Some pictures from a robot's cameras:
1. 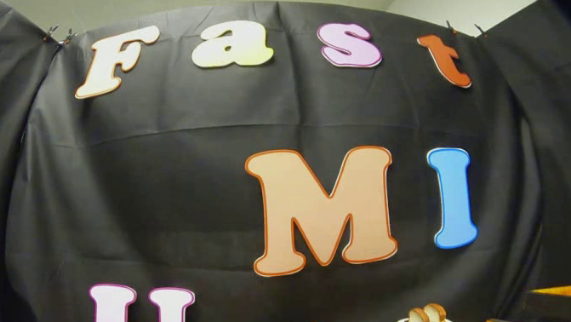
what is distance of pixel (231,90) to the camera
27.4 inches
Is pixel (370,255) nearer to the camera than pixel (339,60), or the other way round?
Pixel (370,255)
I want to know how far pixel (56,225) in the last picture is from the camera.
20.5 inches
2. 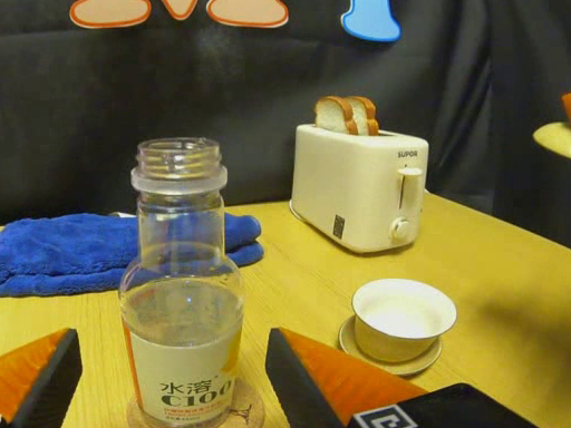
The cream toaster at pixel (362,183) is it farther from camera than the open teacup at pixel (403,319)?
Yes
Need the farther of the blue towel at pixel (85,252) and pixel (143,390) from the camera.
The blue towel at pixel (85,252)
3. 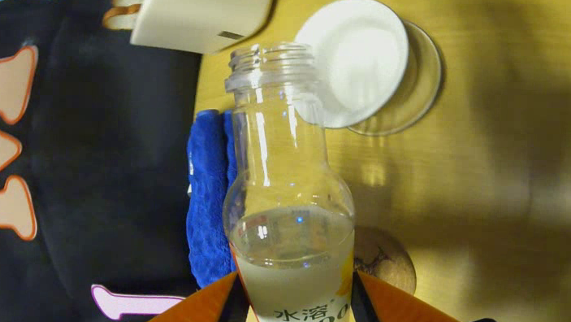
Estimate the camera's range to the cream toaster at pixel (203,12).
9.0 inches
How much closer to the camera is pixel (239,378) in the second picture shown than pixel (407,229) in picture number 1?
14.8 inches
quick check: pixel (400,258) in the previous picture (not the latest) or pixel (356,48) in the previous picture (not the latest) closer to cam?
Pixel (400,258) in the previous picture (not the latest)
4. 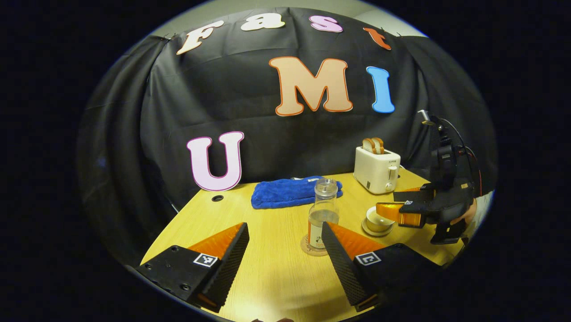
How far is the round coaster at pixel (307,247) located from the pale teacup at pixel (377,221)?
6.9 inches
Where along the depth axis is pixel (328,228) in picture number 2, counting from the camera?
18.3 inches
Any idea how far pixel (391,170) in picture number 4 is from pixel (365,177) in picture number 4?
4.2 inches
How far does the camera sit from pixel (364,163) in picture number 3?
7.0 inches
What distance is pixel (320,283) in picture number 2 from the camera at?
14.6 inches
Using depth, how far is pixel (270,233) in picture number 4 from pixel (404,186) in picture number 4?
22.4 inches
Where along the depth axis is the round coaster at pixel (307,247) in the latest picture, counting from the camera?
10.1 inches
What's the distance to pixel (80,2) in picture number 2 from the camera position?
13.4 inches
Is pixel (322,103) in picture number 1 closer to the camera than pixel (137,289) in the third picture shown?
No
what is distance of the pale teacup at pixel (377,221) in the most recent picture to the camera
10.2 inches
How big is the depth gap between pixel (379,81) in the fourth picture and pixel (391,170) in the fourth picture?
3.6 inches
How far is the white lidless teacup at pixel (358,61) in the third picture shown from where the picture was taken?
5.8 inches
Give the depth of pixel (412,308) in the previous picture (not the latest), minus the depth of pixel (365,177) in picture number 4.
-15.3 inches
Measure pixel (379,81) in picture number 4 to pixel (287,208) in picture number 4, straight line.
30.3 inches
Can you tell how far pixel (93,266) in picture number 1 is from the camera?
19.8 inches
